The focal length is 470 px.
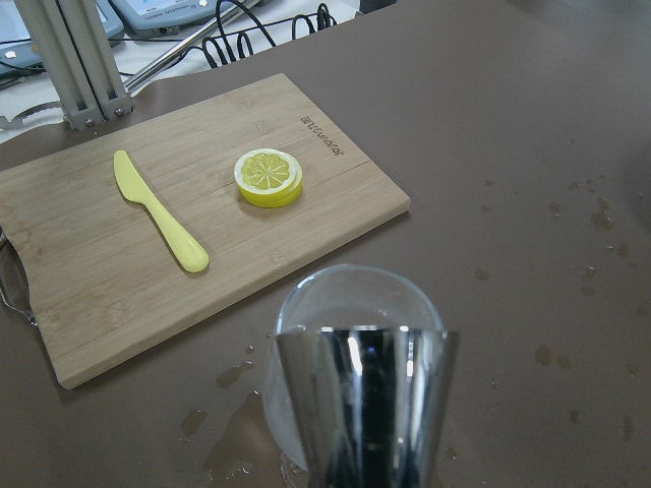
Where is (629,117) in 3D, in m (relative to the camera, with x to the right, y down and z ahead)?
(0.367, -0.157, 0.570)

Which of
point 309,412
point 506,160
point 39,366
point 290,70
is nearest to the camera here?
point 309,412

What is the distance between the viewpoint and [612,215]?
0.48m

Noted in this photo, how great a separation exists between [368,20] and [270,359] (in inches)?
20.82

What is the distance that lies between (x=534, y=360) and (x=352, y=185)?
223mm

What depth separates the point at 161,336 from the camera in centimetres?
36.7

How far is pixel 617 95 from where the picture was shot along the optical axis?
0.59m

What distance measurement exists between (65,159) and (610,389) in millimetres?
527

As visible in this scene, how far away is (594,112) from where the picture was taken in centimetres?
57.2

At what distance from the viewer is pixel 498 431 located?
0.35 meters

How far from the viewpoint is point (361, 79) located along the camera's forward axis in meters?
0.59

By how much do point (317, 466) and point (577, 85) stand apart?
641 mm

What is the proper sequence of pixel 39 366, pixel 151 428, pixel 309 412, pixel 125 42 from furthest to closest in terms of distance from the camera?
1. pixel 125 42
2. pixel 39 366
3. pixel 151 428
4. pixel 309 412

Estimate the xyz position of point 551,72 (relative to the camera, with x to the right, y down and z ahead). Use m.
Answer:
(0.295, -0.228, 0.618)

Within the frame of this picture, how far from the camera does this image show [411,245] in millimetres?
443

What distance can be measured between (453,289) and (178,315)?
0.23 metres

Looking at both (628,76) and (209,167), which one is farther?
(628,76)

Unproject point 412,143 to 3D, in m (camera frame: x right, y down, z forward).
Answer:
(0.096, -0.114, 0.525)

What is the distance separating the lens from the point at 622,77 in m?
0.62

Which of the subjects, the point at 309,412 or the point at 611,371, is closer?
the point at 309,412

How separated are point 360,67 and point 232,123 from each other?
0.20m

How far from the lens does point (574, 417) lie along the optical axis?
1.163ft

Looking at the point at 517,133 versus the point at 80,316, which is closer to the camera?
the point at 80,316
